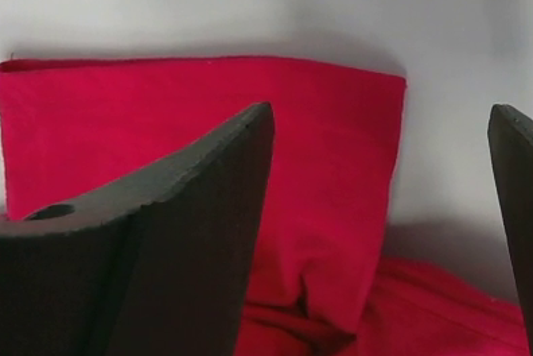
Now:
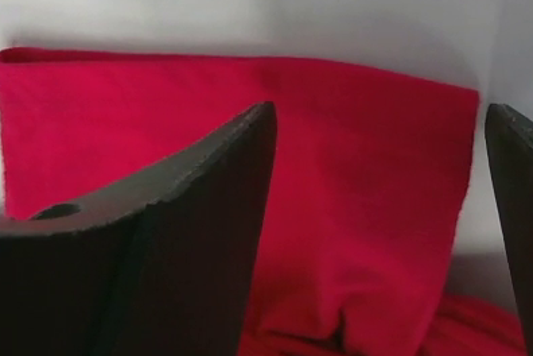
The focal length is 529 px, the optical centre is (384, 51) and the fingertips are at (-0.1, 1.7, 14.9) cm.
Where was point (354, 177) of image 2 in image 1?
[301, 153]
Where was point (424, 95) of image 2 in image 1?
[357, 81]
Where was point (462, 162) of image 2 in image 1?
[392, 139]
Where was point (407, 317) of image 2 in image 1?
[353, 277]
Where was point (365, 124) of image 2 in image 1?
[310, 108]
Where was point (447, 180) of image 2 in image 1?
[381, 155]
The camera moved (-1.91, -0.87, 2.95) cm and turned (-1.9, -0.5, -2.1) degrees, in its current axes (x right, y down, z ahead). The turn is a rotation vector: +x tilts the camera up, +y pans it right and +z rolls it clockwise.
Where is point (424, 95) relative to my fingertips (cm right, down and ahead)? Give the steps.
Same point in image 1: (357, 81)
Lens distortion: small
Without the rotation = (357, 81) rotated by (1.9, 0.5, 2.1) degrees = (361, 63)
Disparity in x = 361 - 424 = -63 px
Pixels from centre = 361 - 384 = -23 px
Depth = (focal length * move right - pixels from centre * move ahead) / disparity = (529 * (-1.91) - (-23) * 2.95) / (-63) = (-1010.39 - (-67.85)) / (-63) = -942.54 / (-63) = 15.0 cm
Right of the camera = (x - centre x) * depth / focal length = (424 - 384) * 15.0 / 529 = 1.1 cm
Down from the camera = (y - centre y) * depth / focal length = (95 - 51) * 15.0 / 529 = 1.2 cm
Offset = (right, down, depth) - fingertips = (1.1, 1.2, 15.0) - (-0.1, 1.7, 14.9) = (1.2, -0.5, 0.1) cm
Would the fingertips close on that exact spot? yes
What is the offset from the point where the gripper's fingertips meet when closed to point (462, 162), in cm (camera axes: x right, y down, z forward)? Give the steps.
Same point in image 1: (392, 139)
Lens distortion: small
Without the rotation = (392, 139) rotated by (1.9, 0.5, 2.1) degrees = (394, 121)
Disparity in x = 394 - 462 = -68 px
Pixels from centre = 394 - 384 = 10 px
Depth = (focal length * move right - pixels from centre * move ahead) / disparity = (529 * (-1.91) - 10 * 2.95) / (-68) = (-1010.39 - 29.5) / (-68) = -1039.89 / (-68) = 15.3 cm
Right of the camera = (x - centre x) * depth / focal length = (462 - 384) * 15.3 / 529 = 2.3 cm
Down from the camera = (y - centre y) * depth / focal length = (162 - 51) * 15.3 / 529 = 3.2 cm
Offset = (right, down, depth) - fingertips = (2.3, 3.2, 15.3) - (-0.1, 1.7, 14.9) = (2.4, 1.5, 0.4) cm
Would the fingertips close on that exact spot? maybe
